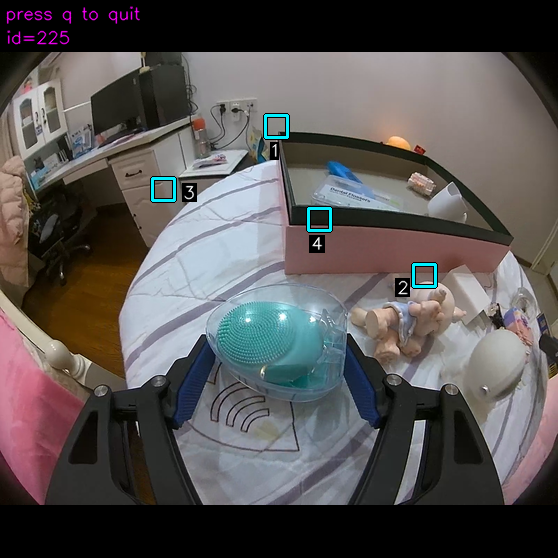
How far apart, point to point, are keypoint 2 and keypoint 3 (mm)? 1079 millimeters.
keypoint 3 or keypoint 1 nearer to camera Keypoint 3.
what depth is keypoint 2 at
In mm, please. 164 millimeters.
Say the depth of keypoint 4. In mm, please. 129 millimeters.
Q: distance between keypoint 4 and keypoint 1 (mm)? 1260 millimeters.
